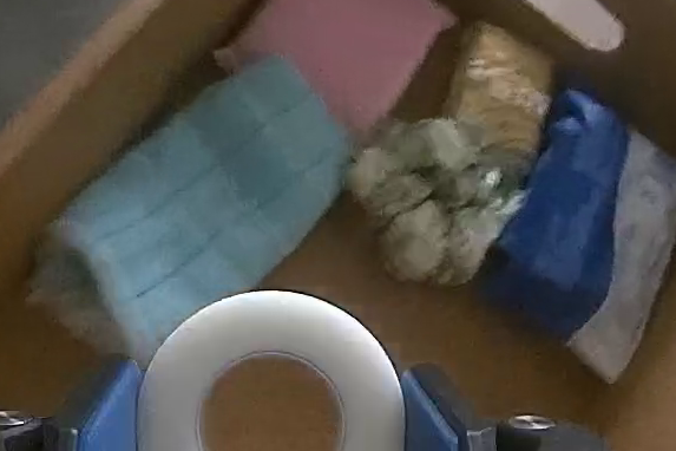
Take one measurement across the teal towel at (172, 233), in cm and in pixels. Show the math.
Physical size: about 14.7 cm
Endpoints: (63, 322), (327, 110)
Size in the image = sqrt((327 - 63)^2 + (322 - 110)^2) = 339 px
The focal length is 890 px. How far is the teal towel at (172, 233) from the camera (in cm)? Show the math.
Depth = focal length * physical size / size in the image = 890 * 14.7 / 339 = 38.6 cm
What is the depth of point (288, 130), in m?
0.390
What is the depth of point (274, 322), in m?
0.132
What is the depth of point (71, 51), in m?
0.856
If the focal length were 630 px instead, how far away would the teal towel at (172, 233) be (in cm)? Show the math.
Depth = focal length * physical size / size in the image = 630 * 14.7 / 339 = 27.3 cm
